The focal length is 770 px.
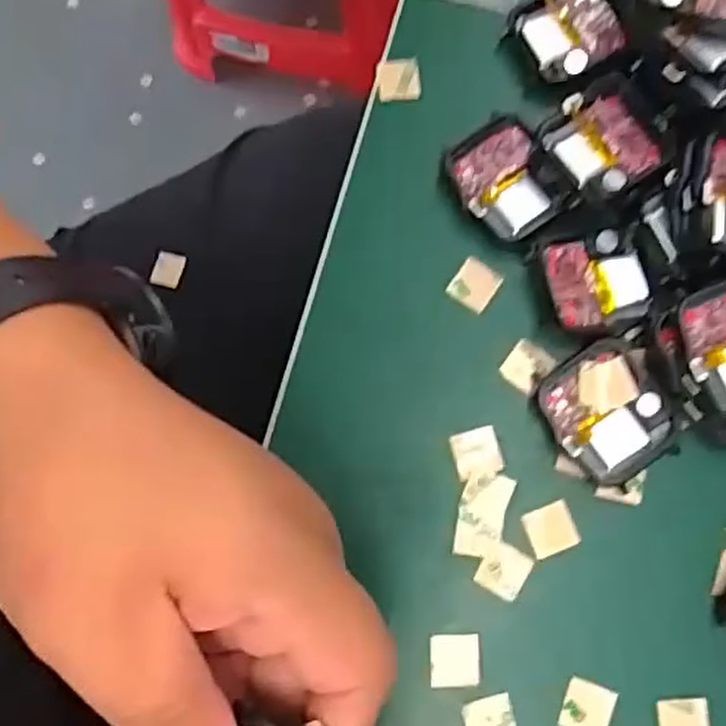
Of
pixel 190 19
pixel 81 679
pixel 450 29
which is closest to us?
pixel 81 679

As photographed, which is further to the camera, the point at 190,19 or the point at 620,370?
the point at 190,19

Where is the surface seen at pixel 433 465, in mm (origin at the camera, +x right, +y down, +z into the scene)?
(25, 35, 262)

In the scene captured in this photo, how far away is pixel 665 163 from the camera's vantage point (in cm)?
25.5

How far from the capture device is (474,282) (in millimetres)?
273

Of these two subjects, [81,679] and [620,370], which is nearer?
[81,679]

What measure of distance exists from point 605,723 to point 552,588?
0.044m

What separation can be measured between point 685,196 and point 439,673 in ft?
0.578

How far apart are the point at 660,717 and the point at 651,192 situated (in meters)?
0.174

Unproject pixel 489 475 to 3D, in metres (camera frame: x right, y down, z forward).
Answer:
(0.044, 0.038, 0.260)

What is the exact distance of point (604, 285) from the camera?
0.874ft

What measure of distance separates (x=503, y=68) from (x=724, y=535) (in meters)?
0.187

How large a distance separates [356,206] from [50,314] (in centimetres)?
11.8

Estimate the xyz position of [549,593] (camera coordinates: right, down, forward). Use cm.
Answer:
(6.2, 7.6, 25.2)

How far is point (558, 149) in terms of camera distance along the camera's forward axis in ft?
0.853

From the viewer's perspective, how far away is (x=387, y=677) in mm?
204

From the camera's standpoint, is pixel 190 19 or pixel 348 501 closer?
pixel 348 501

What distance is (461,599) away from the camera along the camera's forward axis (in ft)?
0.832

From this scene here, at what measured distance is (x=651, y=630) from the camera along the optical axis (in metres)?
0.247

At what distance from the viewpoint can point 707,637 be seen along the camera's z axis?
24.3cm

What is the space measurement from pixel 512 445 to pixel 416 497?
3.7cm

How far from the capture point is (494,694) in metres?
0.247

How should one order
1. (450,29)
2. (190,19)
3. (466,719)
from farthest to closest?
(190,19)
(450,29)
(466,719)
